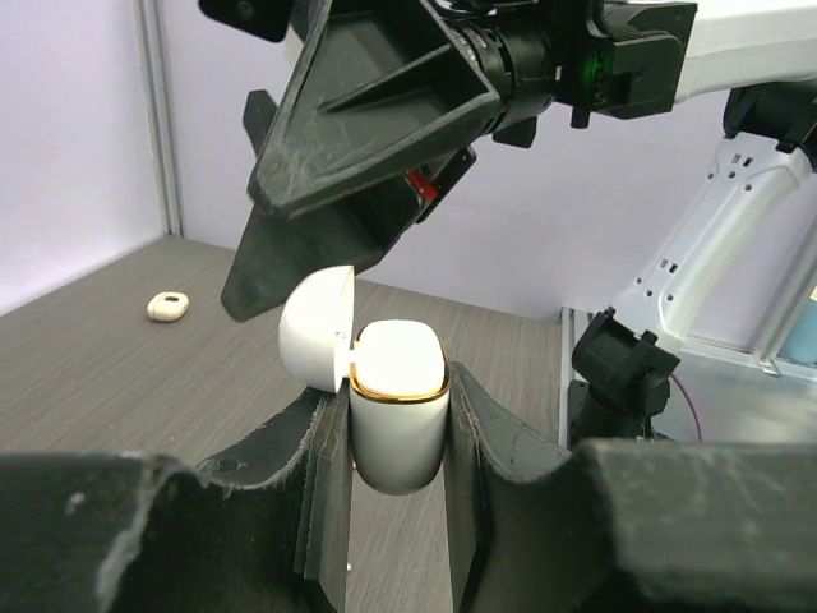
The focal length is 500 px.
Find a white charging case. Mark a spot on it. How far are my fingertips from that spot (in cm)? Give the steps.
Where the fingertips would meet: pixel (398, 370), depth ≈ 14.9 cm
White charging case: pixel (396, 364), depth ≈ 11.7 cm
Forward = object depth - fingertip depth = 11.7 - 14.9 = -3.2 cm
Right of the fingertips ≈ 0.0 cm
Down from the fingertips ≈ -0.5 cm
Distance = sqrt(forward^2 + right^2 + down^2) = sqrt((-3.2)^2 + 0.0^2 + (-0.5)^2) = 3.2 cm
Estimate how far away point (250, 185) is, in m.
0.13
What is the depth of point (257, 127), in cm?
23.9
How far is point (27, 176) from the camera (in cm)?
66.1
